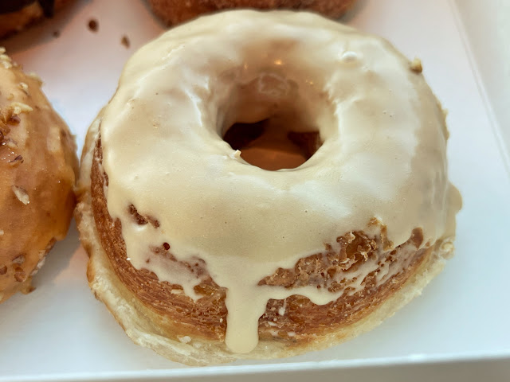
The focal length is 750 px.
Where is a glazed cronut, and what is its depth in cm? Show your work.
Pixel: (282, 317)
Edges: (91, 275), (422, 269)
Size in the image = sqrt((422 - 91)^2 + (275 - 269)^2) = 331 px
Actual size: about 7.8 cm
Distance = focal length * actual size / size in the image = 750 * 7.8 / 331 = 17.7 cm
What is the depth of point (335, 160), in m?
0.175
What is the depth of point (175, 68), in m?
0.186
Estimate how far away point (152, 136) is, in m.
0.175
